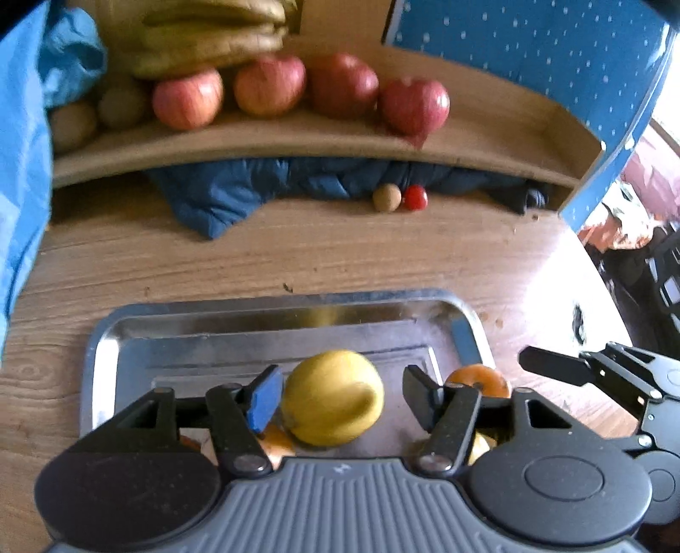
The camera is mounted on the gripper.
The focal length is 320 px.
To touch the large round yellow citrus fruit @ 334,394, would the camera have to travel farther than the small red tomato @ 414,196 is from it? Answer: no
Would a camera move just long enough to touch the small brown round fruit @ 388,195 be too short to touch the large round yellow citrus fruit @ 334,394? Answer: no
